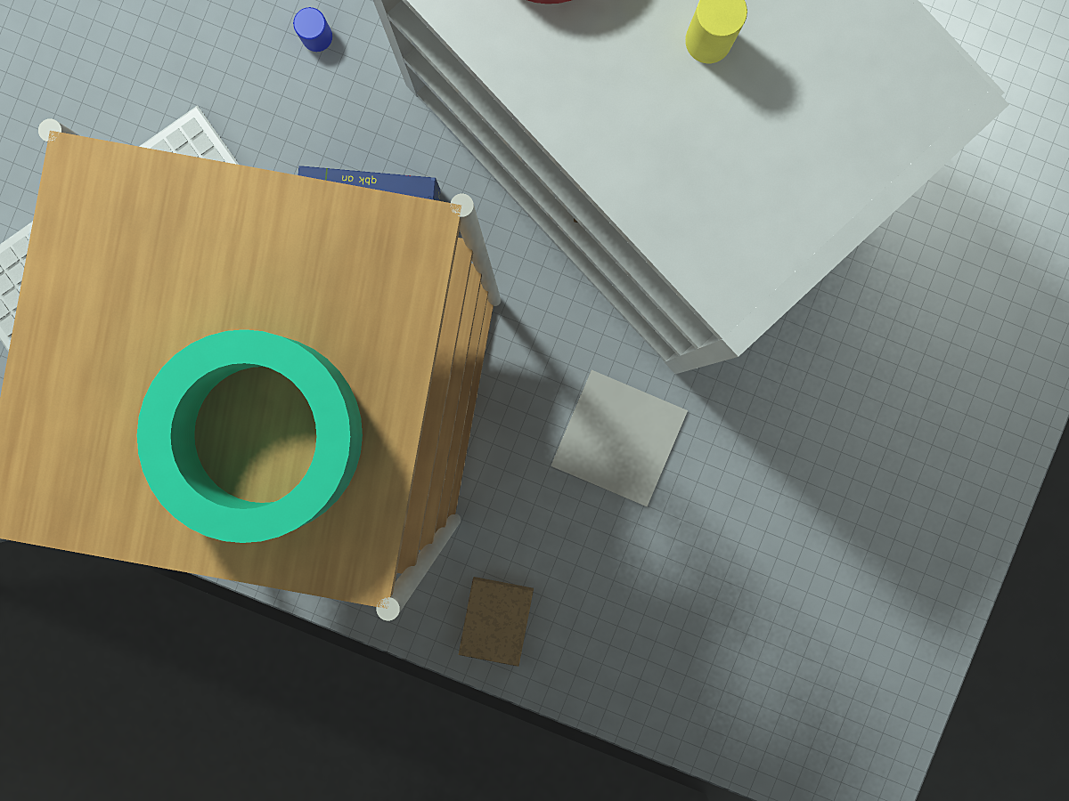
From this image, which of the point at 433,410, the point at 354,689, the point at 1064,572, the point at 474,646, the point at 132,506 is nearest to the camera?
the point at 132,506

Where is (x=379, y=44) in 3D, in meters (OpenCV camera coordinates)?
(-0.160, -0.366, 1.343)

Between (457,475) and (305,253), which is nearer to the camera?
(305,253)

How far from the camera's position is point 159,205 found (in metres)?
0.73

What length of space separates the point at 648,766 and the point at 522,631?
3.407 feet

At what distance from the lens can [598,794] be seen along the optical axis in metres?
1.98

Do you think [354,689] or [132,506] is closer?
[132,506]

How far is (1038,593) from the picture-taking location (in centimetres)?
225.5

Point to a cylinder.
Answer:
(313, 29)

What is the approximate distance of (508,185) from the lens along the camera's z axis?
1.32 meters

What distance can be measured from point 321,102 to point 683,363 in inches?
18.38

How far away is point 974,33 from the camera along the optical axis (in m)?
1.34

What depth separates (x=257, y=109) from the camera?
1.34 m

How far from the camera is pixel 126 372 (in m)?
0.73

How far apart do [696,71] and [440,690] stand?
4.981ft

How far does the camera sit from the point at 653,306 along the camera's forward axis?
1191 mm

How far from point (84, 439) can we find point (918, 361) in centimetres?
89.0

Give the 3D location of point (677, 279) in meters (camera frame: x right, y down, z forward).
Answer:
(0.101, -0.086, 0.927)
